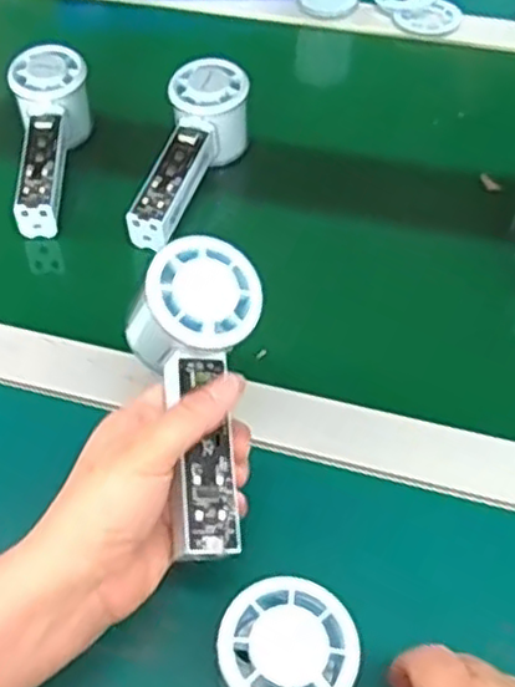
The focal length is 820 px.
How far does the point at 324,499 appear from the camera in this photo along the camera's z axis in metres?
0.43

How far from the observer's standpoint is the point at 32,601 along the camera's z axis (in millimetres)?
331

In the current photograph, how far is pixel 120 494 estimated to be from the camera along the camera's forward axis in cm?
34.5

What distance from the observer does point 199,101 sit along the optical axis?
0.59 metres

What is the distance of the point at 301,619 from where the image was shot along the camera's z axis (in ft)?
1.14

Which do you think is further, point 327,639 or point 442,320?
point 442,320

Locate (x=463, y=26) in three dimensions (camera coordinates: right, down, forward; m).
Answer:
(0.178, -0.276, 0.744)

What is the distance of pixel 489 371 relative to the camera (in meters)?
0.59

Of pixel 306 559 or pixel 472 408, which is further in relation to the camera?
pixel 472 408

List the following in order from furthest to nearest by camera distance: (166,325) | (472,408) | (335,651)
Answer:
1. (472,408)
2. (166,325)
3. (335,651)

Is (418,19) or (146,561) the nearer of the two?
(146,561)

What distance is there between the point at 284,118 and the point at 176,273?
1.530 feet

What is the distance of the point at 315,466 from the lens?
0.44 metres

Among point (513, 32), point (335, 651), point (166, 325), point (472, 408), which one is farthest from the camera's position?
point (513, 32)

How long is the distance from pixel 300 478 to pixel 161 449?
0.348 ft

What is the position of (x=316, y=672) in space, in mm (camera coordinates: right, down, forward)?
(24, 135, 337)

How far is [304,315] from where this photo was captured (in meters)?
0.63

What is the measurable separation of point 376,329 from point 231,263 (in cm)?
23.6

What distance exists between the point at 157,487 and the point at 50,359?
0.18 meters

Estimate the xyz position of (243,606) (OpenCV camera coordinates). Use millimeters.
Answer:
(-6, 112, 349)

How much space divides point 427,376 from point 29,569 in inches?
13.85

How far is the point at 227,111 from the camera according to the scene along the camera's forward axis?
23.40 inches

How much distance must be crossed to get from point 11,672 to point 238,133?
1.381ft
